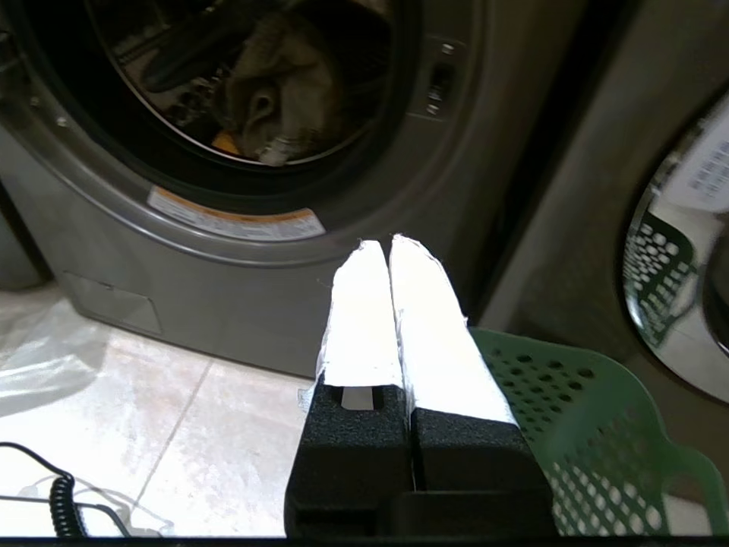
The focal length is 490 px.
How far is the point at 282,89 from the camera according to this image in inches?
26.23

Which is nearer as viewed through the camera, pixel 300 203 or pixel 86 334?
pixel 300 203

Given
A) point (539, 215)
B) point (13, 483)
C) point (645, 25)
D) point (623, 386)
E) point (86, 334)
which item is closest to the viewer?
point (645, 25)

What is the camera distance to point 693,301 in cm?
49.7

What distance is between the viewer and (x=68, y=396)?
79.5cm

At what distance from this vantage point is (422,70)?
46.9cm

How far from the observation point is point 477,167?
49.2cm

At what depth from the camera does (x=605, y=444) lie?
0.627 meters

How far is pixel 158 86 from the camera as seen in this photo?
29.56 inches

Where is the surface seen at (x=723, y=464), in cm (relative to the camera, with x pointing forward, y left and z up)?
(71.0, -51.0, -27.2)

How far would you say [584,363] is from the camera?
61.5 cm

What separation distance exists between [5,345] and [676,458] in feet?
3.303

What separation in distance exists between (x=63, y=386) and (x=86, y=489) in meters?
0.186

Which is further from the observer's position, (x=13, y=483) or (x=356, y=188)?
(x=13, y=483)

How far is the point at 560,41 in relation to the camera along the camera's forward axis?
16.08 inches

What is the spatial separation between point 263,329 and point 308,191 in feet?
0.885

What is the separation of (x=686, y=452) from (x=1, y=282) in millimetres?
1073

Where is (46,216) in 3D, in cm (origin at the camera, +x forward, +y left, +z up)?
(67.7, 44.9, 8.1)

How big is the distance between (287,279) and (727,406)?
0.567 m

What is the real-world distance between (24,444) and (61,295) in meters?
0.287

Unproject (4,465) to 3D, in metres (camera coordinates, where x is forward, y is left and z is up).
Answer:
(0.716, 0.543, -0.289)

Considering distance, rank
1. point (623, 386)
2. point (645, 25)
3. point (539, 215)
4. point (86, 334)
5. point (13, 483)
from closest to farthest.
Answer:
point (645, 25), point (539, 215), point (623, 386), point (13, 483), point (86, 334)

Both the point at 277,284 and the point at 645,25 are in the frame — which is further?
the point at 277,284
